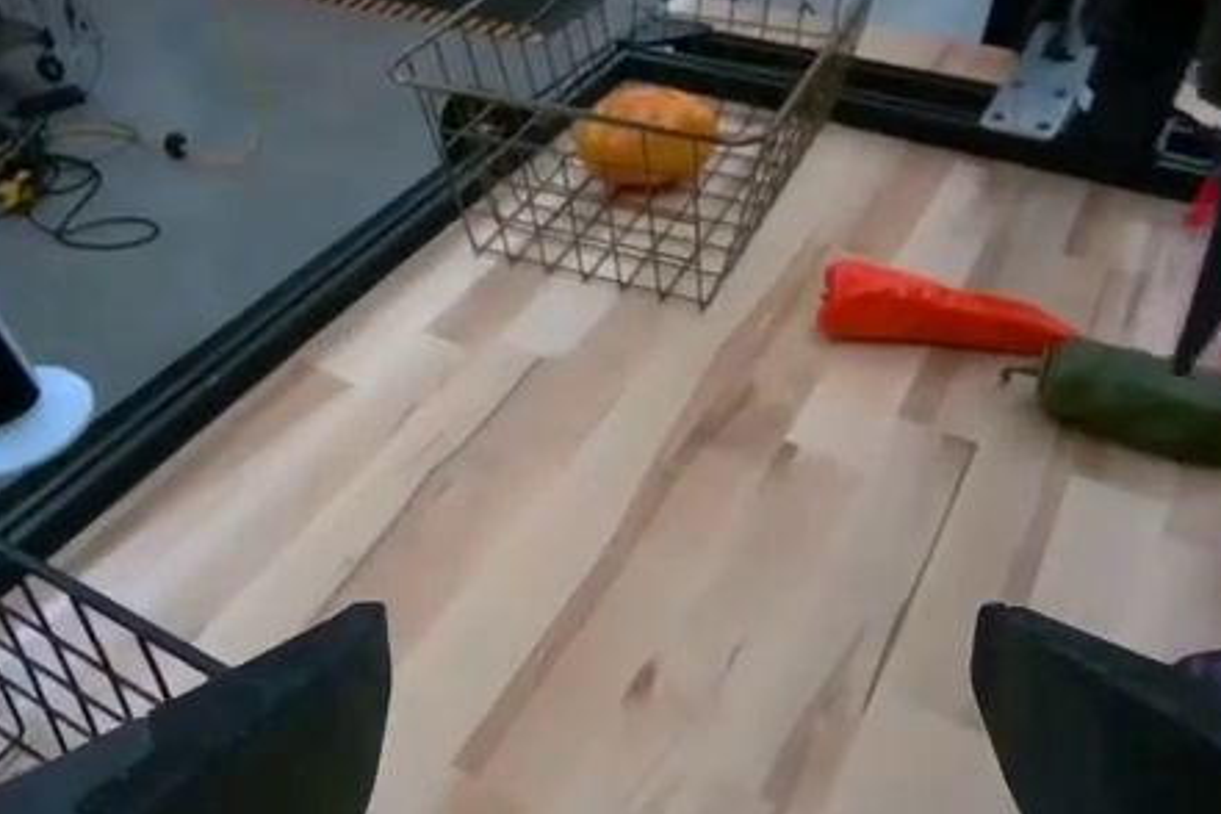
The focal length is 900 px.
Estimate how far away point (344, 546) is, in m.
0.418
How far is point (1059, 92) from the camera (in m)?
0.632
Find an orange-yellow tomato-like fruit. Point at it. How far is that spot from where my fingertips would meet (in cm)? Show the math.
Where the fingertips would meet: at (689, 641), depth ≈ 11.0 cm
Orange-yellow tomato-like fruit: at (643, 159), depth ≈ 58.0 cm
Forward = object depth − fingertip depth = 58.0 − 11.0 = 47.0 cm
Right of the fingertips ≈ 1.4 cm
Down from the fingertips ≈ -23.0 cm
Distance = √(forward² + right² + down²) = √(47.0² + 1.4² + (-23.0)²) = 52.3 cm
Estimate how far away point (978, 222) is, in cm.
57.3
